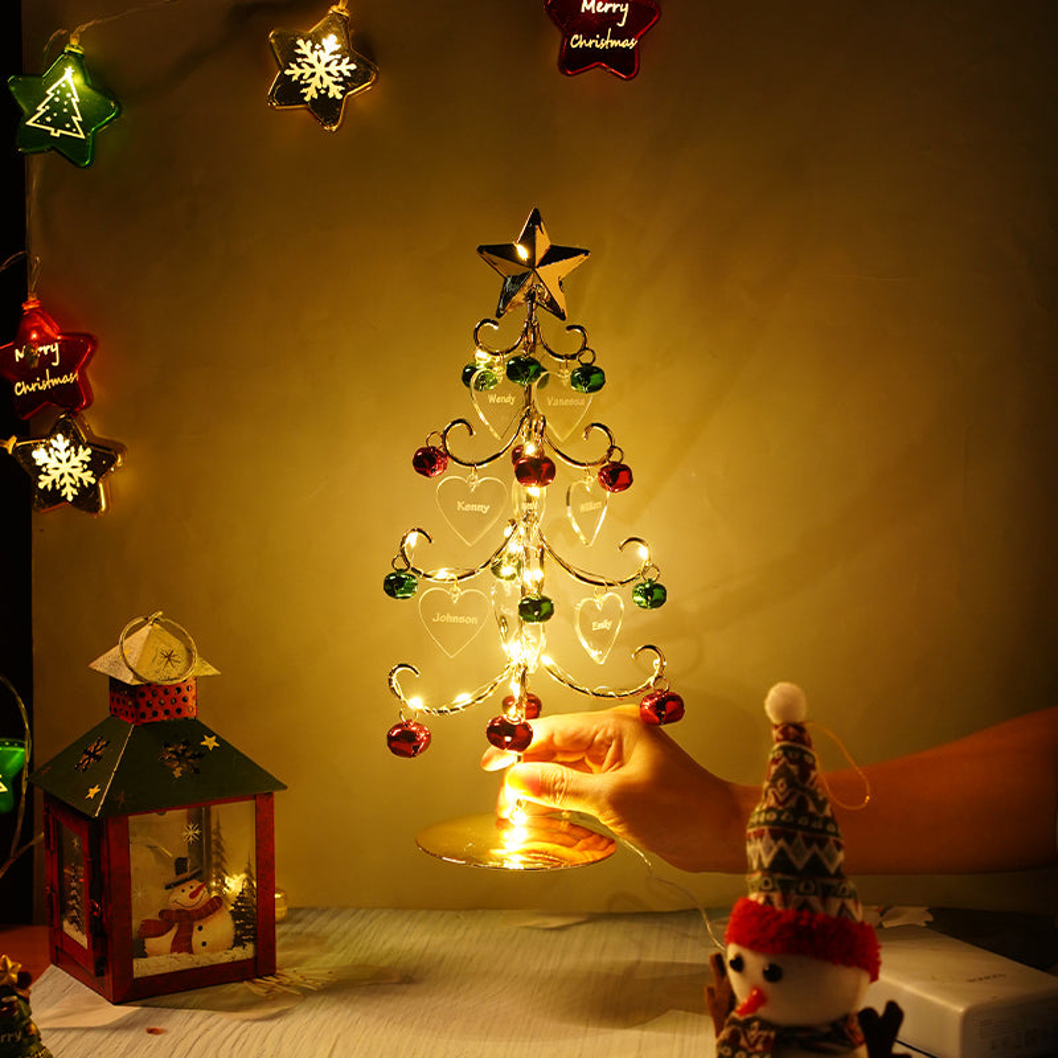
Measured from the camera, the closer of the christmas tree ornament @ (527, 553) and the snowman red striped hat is the snowman red striped hat.
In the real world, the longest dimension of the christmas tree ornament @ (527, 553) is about 33.9 centimeters.
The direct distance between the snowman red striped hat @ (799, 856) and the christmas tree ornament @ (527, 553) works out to 26.3 centimeters.
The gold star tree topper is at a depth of 86.6 centimeters.
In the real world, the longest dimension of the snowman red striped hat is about 10.8 centimeters.
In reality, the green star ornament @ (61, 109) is 5.8 centimeters wide.
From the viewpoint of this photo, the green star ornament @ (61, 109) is 95.1 centimeters away.
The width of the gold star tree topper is 5.0 centimeters.
